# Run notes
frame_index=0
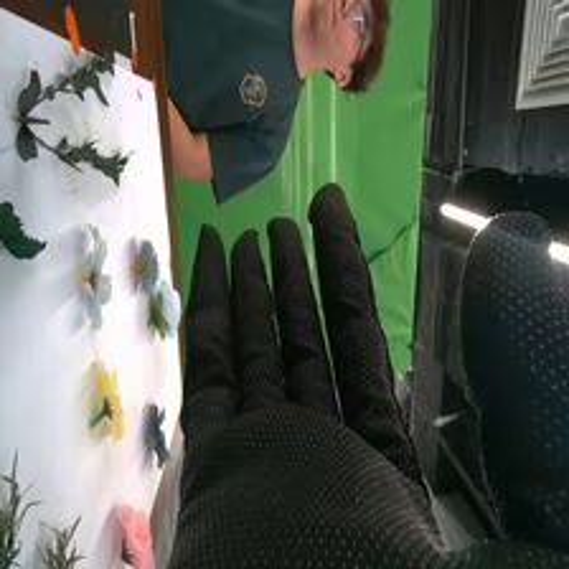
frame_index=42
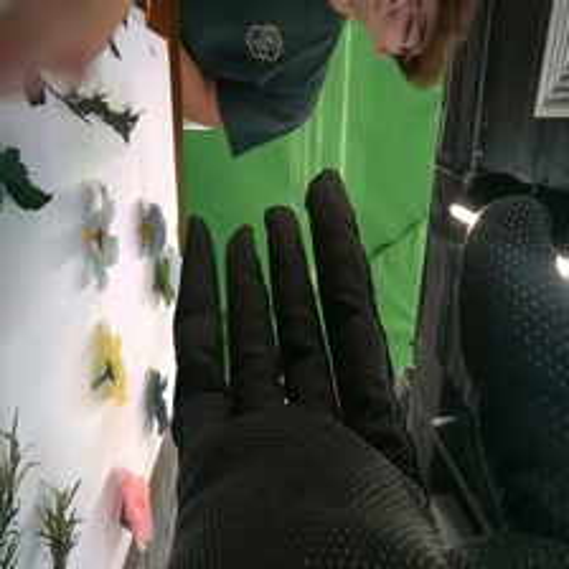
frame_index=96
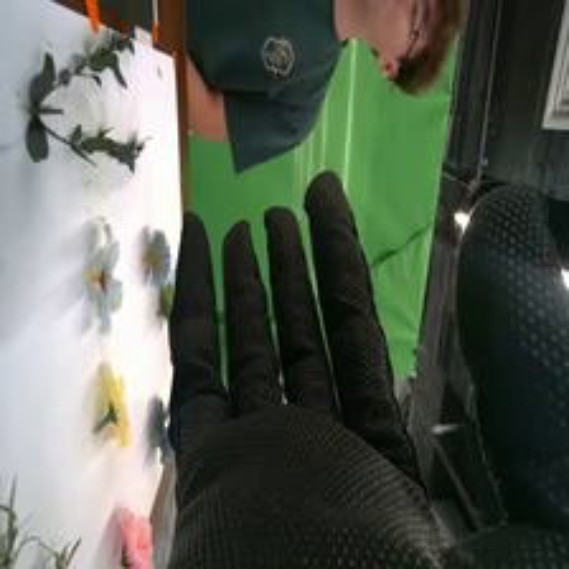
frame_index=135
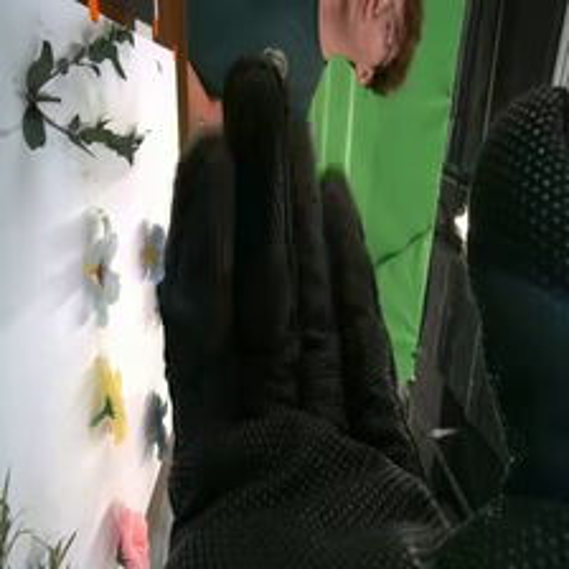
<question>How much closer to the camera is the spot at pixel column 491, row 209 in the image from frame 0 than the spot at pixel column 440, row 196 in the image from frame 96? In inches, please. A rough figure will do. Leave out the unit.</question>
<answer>26</answer>
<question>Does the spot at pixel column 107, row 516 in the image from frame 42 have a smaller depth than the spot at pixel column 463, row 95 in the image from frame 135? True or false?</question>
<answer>True.</answer>
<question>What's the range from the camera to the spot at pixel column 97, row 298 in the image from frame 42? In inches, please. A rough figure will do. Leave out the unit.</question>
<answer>9</answer>
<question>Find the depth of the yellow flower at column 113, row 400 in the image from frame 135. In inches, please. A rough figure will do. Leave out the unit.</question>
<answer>9</answer>
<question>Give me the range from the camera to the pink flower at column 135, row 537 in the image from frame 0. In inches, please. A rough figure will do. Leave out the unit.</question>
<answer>10</answer>
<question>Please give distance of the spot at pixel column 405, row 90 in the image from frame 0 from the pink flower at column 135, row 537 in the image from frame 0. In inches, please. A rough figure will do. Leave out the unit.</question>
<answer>60</answer>
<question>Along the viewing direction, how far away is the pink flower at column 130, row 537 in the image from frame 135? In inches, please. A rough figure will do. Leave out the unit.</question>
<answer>10</answer>
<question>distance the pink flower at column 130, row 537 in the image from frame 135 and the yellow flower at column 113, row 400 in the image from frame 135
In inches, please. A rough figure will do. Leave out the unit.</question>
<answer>3</answer>
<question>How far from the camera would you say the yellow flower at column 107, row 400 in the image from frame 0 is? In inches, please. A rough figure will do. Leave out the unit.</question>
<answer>10</answer>
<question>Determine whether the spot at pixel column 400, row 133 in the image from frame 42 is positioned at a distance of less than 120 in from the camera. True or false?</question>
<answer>True.</answer>
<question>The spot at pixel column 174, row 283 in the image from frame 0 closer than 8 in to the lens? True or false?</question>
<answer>False.</answer>
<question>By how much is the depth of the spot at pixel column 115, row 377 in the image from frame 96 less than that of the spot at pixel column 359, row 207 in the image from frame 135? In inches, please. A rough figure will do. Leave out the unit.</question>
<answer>49</answer>
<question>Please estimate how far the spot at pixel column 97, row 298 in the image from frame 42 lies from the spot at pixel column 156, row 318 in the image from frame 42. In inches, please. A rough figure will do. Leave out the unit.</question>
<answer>5</answer>
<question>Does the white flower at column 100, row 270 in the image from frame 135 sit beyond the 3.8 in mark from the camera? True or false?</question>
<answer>True.</answer>
